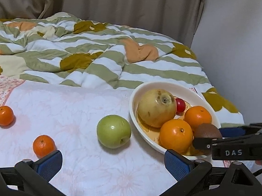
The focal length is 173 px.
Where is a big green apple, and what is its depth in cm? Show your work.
Position in the image: (113, 131)
Opposite edges: (96, 131), (131, 131)
Size in pixels = 131 - 96 = 35 px
True size ≈ 5.4 cm
Distance = focal length · true size / size in pixels = 173 · 5.4 / 35 = 26.7 cm
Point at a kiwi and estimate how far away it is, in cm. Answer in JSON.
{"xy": [207, 131], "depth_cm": 25.3}
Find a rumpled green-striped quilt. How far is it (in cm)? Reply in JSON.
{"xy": [72, 63], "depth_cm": 71.9}
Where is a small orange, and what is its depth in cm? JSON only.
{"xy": [43, 146], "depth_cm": 23.7}
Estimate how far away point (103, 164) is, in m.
0.262
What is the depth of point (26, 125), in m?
0.285
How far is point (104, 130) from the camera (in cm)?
26.0
